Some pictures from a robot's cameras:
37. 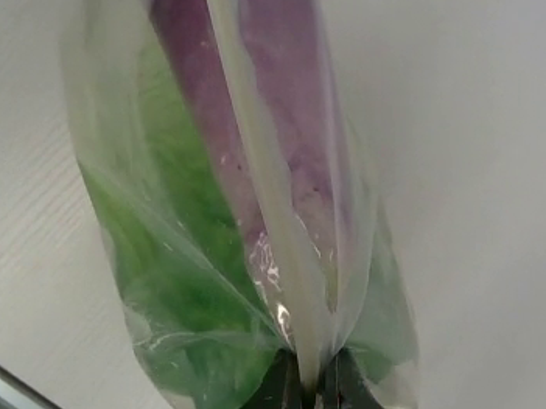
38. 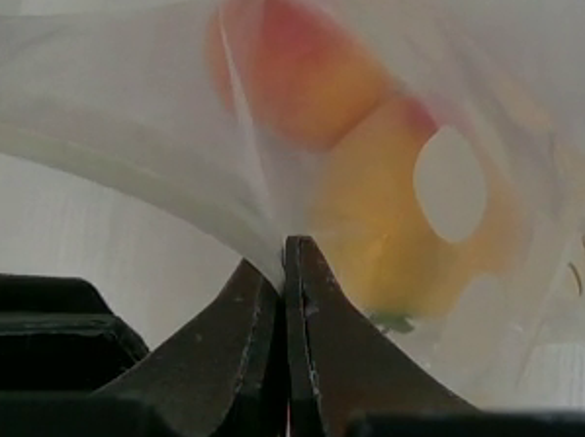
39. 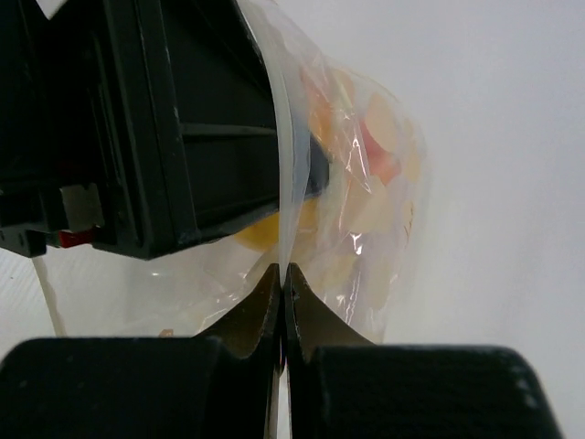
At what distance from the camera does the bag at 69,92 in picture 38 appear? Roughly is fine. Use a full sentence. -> Relative to the camera, the bag at 69,92 in picture 38 sits at a depth of 0.36 m.
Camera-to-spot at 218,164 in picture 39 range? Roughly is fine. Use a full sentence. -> In camera coordinates, the spot at 218,164 in picture 39 has a depth of 0.10 m.
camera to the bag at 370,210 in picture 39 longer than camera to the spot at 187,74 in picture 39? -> Yes
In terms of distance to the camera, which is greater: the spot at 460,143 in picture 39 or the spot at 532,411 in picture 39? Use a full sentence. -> Between the spot at 460,143 in picture 39 and the spot at 532,411 in picture 39, the object deeper in the scene is the spot at 460,143 in picture 39.
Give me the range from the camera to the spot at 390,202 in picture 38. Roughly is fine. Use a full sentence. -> The distance from the camera to the spot at 390,202 in picture 38 is 0.34 m.
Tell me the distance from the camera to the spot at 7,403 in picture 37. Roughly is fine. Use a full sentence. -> The range from the camera to the spot at 7,403 in picture 37 is 0.35 m.
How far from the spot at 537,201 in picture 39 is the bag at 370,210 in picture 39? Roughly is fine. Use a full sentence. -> In the real scene, the bag at 370,210 in picture 39 and the spot at 537,201 in picture 39 are separated by 0.16 m, point to point.
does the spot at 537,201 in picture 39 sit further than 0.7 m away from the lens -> No
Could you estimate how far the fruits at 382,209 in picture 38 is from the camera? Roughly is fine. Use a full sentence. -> The fruits at 382,209 in picture 38 appears at a camera distance of 0.34 m.
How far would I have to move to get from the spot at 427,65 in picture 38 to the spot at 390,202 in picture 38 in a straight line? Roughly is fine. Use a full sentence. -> The direct distance between the spot at 427,65 in picture 38 and the spot at 390,202 in picture 38 works out to 0.06 m.
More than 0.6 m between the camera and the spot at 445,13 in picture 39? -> No
